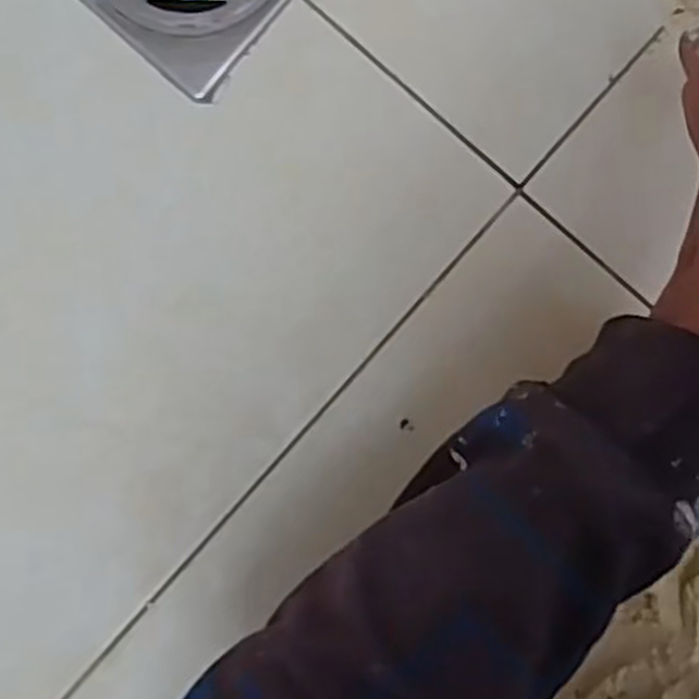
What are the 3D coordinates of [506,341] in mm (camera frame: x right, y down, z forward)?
(71, -5, 384)

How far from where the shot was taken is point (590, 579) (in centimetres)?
23.9

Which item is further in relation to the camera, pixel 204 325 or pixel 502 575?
pixel 204 325

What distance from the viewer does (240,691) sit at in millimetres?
259

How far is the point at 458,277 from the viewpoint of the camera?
0.385 metres

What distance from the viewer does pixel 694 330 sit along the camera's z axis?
0.240 meters

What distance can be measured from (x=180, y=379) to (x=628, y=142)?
23.0 centimetres

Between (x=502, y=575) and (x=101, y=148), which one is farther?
(x=101, y=148)

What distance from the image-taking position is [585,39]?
36.6 cm

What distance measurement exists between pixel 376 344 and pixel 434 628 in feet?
0.564

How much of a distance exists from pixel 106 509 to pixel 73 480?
0.065 ft

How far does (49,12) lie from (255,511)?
248mm

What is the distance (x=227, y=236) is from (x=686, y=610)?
0.259 meters

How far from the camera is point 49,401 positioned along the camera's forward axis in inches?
16.23

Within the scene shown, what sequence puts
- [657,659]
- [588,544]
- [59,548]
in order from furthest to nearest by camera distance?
1. [59,548]
2. [657,659]
3. [588,544]

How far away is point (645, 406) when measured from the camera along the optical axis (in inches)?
9.11

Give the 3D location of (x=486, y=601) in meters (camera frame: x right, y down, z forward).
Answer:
(0.037, 0.067, 0.240)

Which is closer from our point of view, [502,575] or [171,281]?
[502,575]

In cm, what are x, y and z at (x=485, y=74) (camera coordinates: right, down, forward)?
(6.1, -12.4, 37.4)

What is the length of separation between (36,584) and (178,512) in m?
0.075

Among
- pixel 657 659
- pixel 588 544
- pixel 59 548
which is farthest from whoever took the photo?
pixel 59 548

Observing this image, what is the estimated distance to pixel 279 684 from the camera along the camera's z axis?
253 mm

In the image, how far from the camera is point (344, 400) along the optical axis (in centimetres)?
39.7
